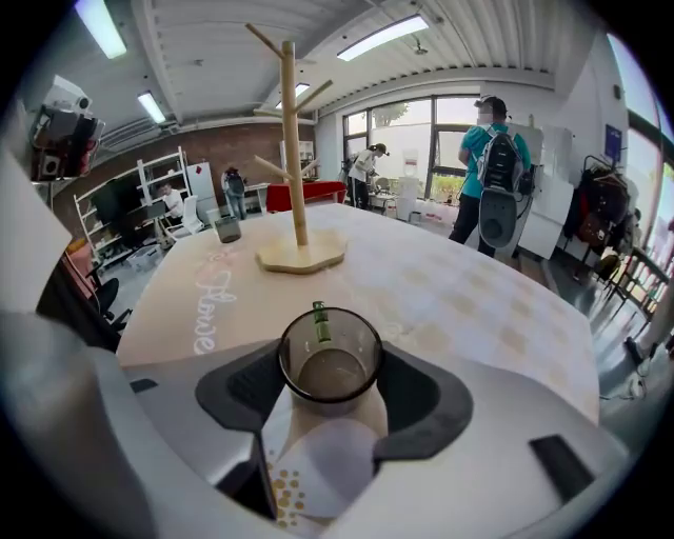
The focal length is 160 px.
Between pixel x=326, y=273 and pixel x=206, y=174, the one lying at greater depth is pixel x=206, y=174.
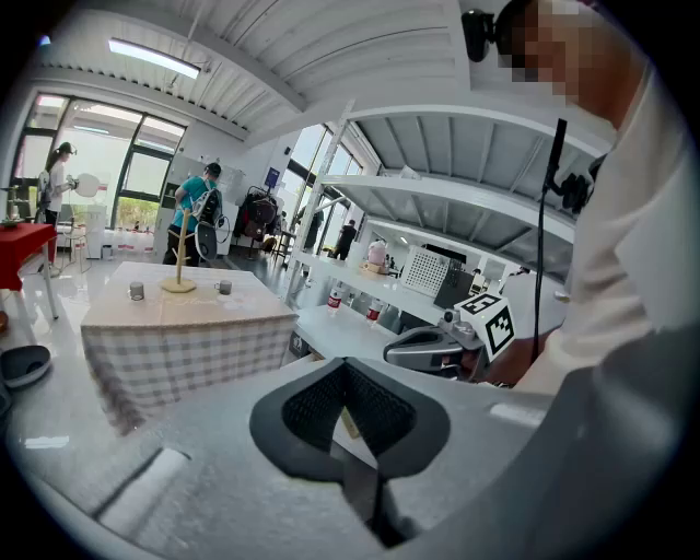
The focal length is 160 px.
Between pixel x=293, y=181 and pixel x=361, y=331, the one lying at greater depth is pixel x=293, y=181.
